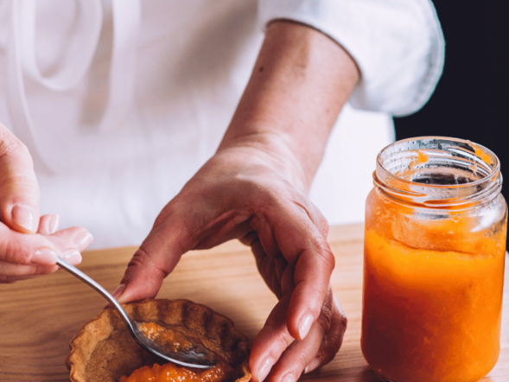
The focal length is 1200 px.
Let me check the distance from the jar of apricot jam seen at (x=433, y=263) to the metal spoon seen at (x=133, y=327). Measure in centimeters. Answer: 15.0 centimeters
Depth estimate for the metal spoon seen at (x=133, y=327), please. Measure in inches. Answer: 23.1 inches
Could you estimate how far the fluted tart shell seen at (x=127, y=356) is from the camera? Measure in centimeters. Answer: 59.0 centimeters
